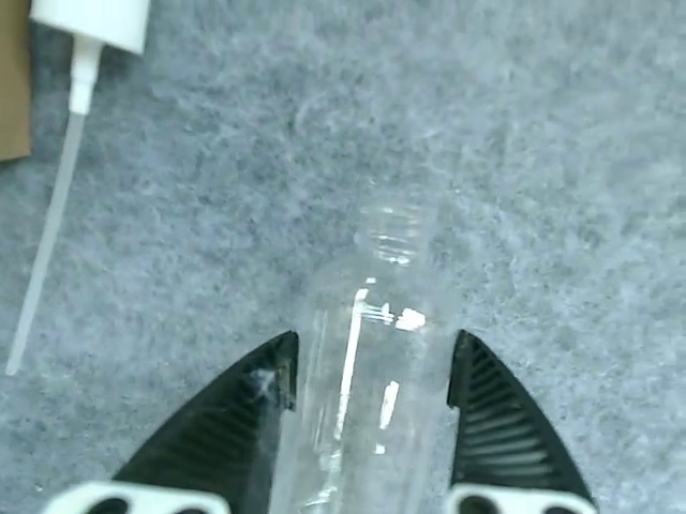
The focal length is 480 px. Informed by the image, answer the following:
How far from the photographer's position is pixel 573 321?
0.495 feet

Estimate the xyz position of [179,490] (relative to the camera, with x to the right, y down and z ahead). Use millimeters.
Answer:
(-28, 37, 76)

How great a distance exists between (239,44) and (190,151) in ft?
0.10

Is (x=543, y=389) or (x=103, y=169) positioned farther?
(x=543, y=389)

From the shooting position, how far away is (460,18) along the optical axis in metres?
0.12

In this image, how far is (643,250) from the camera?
0.14 meters

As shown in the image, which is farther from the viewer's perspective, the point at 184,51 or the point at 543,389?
the point at 543,389

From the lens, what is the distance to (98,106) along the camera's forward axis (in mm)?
127

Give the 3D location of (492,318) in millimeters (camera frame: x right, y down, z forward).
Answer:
(42, 19, 149)

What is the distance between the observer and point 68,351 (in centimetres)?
14.6

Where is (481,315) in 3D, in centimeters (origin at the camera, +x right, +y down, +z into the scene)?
(3.9, 1.8, 14.9)

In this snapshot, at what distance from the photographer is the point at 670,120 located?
0.13m

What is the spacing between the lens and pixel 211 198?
0.442 ft

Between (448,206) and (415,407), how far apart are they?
62 millimetres

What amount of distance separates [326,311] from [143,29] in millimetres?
84

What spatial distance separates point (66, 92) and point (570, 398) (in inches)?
6.83

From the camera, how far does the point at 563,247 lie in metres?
0.14

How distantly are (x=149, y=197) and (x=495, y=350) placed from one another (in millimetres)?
113

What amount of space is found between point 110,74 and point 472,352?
0.377 ft

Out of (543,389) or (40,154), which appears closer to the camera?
(40,154)

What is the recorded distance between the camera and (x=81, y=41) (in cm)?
10.9
